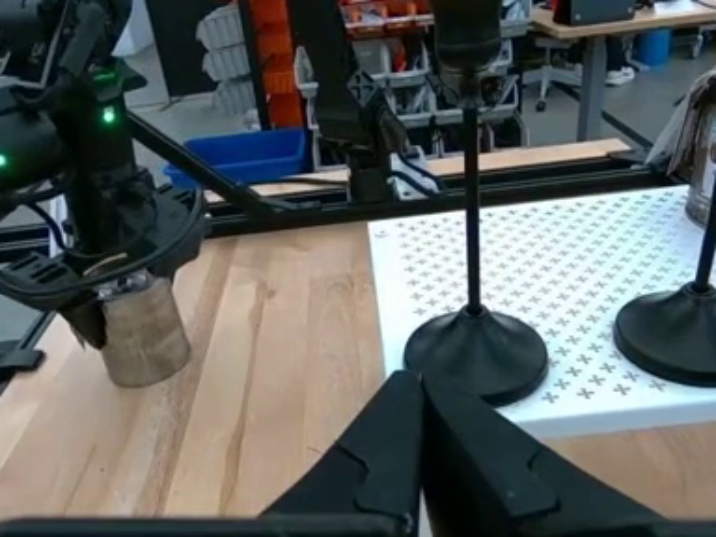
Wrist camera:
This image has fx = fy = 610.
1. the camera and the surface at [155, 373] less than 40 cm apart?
no
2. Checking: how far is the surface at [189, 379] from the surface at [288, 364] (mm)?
88 mm
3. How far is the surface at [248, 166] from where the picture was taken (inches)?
92.9 in
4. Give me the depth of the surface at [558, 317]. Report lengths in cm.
31.5 cm
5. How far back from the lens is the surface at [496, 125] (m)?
2.474 m
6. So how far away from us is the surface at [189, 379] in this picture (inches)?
20.8 in
